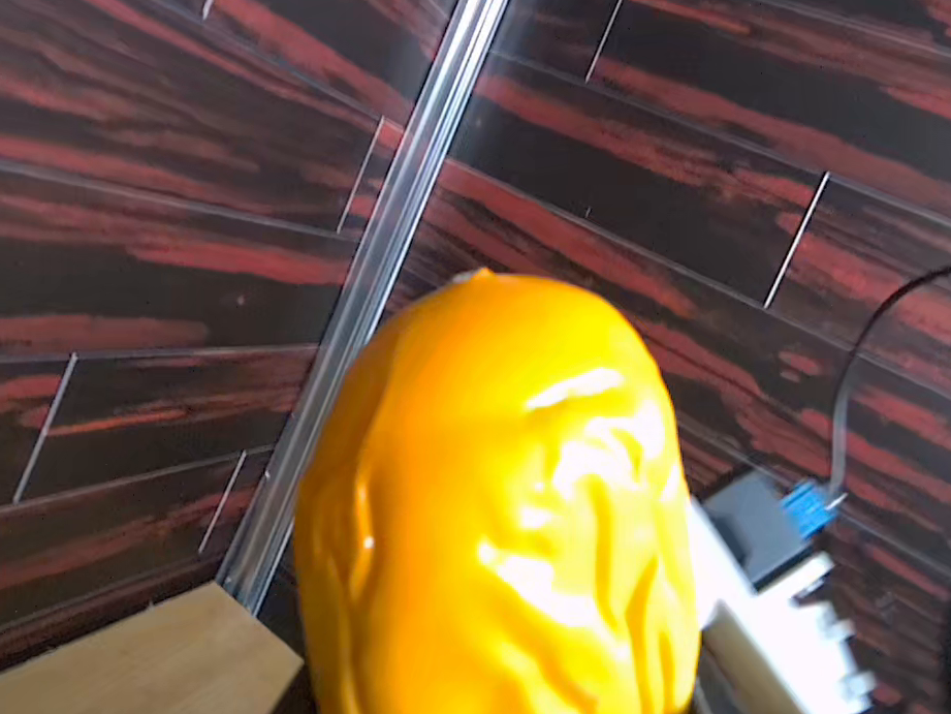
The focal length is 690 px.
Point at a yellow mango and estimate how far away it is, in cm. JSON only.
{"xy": [497, 601], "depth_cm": 6.9}
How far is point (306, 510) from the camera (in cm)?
7.7
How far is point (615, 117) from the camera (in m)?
0.632
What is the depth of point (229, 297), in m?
0.565
